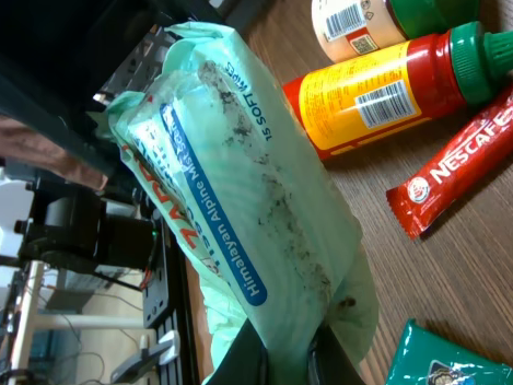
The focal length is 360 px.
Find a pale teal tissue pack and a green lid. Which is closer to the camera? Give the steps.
Pale teal tissue pack: pixel (220, 158), depth ~ 7.1 cm
Green lid: pixel (427, 16), depth ~ 18.6 cm
Compare the depths: 7.1 < 18.6
Closer: pale teal tissue pack
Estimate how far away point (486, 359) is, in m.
0.157
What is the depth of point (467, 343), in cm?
17.4
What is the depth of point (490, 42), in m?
0.168
